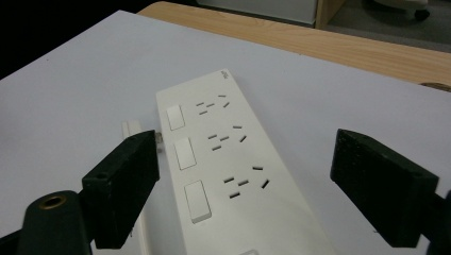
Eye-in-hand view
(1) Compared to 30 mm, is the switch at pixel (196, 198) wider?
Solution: nope
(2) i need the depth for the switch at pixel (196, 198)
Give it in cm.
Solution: 16.6 cm
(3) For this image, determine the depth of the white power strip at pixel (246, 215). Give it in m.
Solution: 0.154 m
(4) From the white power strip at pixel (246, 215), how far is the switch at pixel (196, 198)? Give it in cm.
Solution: 3.8 cm
